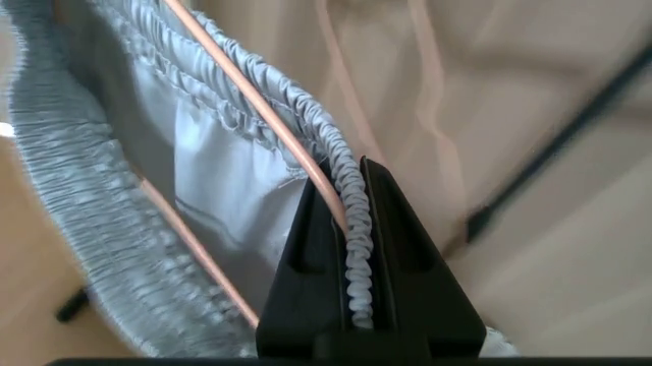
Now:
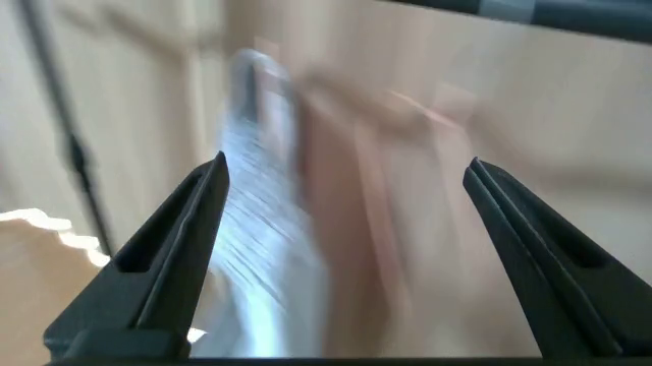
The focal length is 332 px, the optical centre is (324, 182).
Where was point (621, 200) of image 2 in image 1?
[512, 76]
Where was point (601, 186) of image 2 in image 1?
[500, 63]
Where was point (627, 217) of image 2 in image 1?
[514, 91]
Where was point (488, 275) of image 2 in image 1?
[409, 145]
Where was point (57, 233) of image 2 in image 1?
out of view
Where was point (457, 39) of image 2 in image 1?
out of view
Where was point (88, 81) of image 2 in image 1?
out of view
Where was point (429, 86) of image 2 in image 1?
out of view
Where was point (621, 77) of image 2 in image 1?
out of view
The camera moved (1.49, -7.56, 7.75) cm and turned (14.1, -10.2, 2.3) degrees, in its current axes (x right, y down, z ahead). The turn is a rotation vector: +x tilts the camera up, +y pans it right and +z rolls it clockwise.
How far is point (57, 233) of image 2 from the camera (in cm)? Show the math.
Match in image 1: out of view, so can't triangulate
Depth by eye: about 108.2 cm
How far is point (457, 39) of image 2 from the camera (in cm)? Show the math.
Match in image 1: out of view, so can't triangulate
Depth by eye: about 34.8 cm
